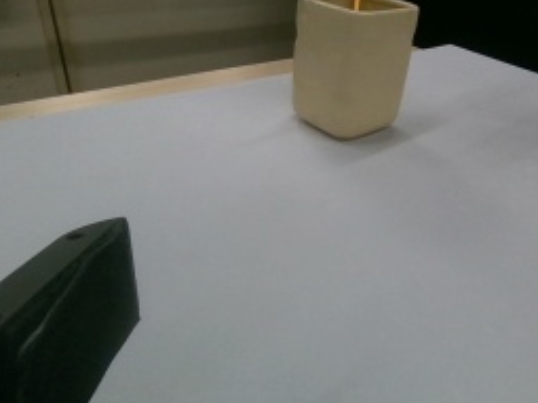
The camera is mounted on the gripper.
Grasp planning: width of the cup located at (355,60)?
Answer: About 9.7cm
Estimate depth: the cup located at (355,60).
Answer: About 36.3cm
